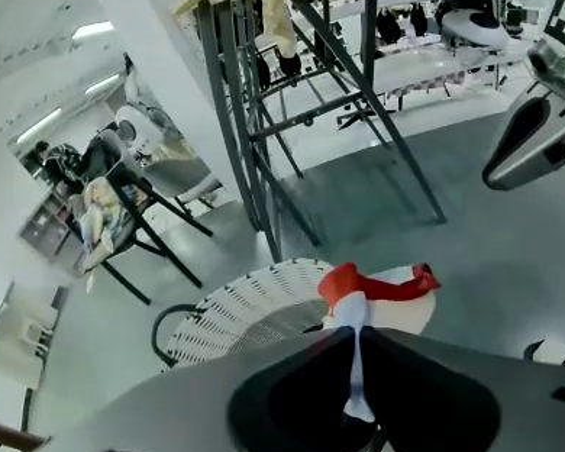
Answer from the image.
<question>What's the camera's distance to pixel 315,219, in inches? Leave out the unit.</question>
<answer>39.2</answer>
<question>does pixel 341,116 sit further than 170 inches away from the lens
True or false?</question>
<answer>False</answer>
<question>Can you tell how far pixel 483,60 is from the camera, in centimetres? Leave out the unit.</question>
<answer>64.2</answer>
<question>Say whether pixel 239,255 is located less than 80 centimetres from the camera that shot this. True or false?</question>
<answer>False</answer>
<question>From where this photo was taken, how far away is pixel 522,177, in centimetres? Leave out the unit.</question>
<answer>10.8</answer>
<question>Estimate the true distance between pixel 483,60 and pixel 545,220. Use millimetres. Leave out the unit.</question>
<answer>915</answer>
